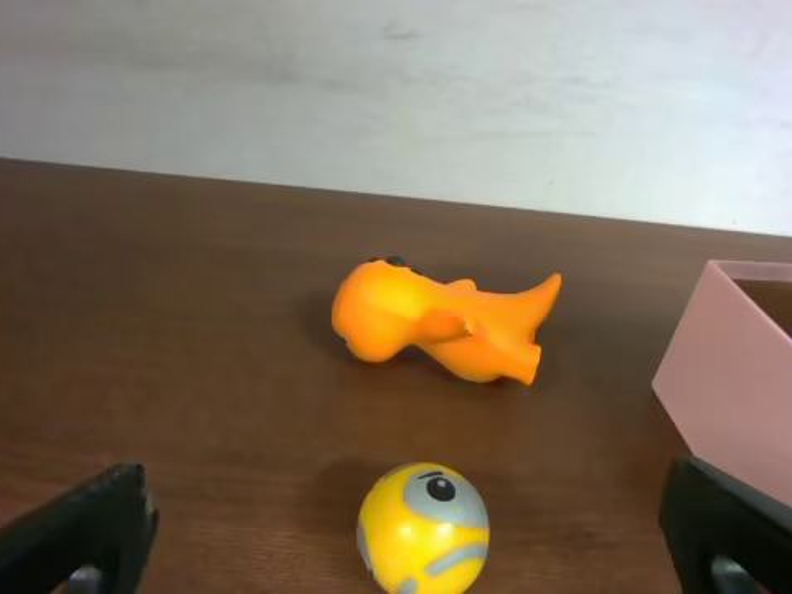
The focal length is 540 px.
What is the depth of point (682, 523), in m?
0.09
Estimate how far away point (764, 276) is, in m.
0.33
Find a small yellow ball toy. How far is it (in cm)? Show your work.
Location: (423, 513)
Endpoints: (358, 528), (487, 528)
Apparent span = 487 - 358 = 129 px
Real span: about 5.4 cm
Depth = focal length * real span / apparent span = 540 * 5.4 / 129 = 22.6 cm
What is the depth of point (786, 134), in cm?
56.4
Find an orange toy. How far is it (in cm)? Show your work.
Location: (471, 327)
Endpoints: (334, 309), (534, 329)
Apparent span = sqrt((534 - 334)^2 + (329 - 309)^2) = 201 px
Real span: about 12.8 cm
Depth = focal length * real span / apparent span = 540 * 12.8 / 201 = 34.4 cm
